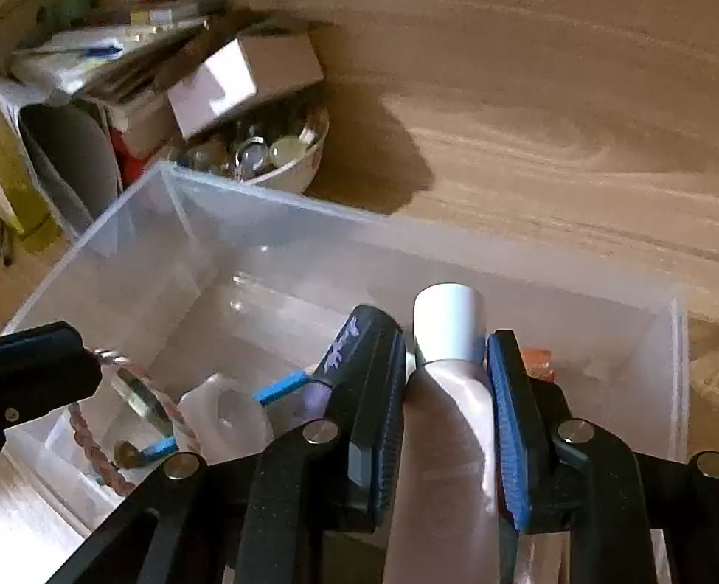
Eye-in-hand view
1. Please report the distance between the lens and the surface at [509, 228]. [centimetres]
28.6 centimetres.
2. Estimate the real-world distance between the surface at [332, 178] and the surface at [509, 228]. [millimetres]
132 millimetres.
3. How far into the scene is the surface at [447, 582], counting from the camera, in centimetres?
7.7 centimetres.
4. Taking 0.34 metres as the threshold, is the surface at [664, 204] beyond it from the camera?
Nope.
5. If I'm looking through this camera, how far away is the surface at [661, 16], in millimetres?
154 millimetres.
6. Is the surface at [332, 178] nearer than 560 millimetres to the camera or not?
Yep.
